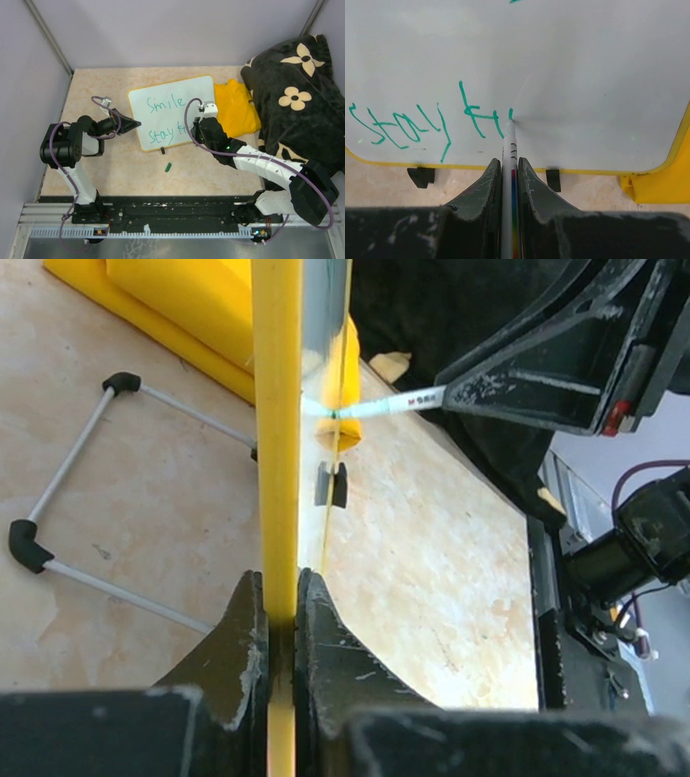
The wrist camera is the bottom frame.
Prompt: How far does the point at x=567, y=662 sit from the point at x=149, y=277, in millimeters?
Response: 446

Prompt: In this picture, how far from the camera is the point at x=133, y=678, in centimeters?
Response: 24.8

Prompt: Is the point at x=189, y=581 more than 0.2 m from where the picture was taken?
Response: yes

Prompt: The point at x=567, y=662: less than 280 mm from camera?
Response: no

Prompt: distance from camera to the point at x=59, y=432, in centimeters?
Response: 29.8

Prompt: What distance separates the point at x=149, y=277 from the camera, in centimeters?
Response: 37.2

